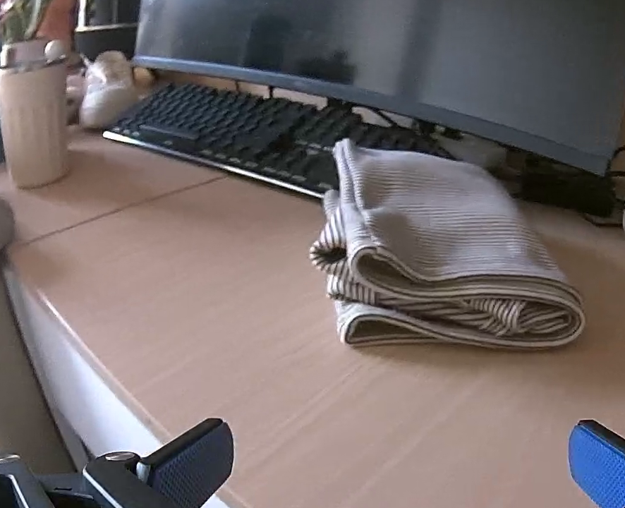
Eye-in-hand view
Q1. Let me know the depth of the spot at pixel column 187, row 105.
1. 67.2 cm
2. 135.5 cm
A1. 1

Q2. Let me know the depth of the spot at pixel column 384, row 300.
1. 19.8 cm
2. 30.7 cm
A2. 2

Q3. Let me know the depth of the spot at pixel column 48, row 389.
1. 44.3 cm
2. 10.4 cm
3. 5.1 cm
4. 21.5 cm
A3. 1

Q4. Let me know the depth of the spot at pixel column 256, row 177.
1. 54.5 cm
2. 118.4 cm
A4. 1

